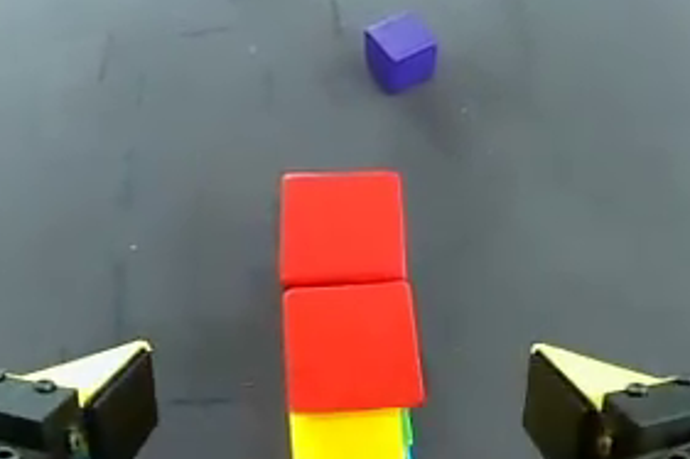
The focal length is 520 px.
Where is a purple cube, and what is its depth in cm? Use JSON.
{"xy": [399, 42], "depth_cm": 28.6}
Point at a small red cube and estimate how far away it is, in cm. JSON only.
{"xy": [345, 227], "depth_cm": 13.0}
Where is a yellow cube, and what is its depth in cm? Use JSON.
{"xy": [367, 440], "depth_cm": 13.2}
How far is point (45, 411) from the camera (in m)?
0.063
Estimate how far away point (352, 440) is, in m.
0.132
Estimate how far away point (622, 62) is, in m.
0.313
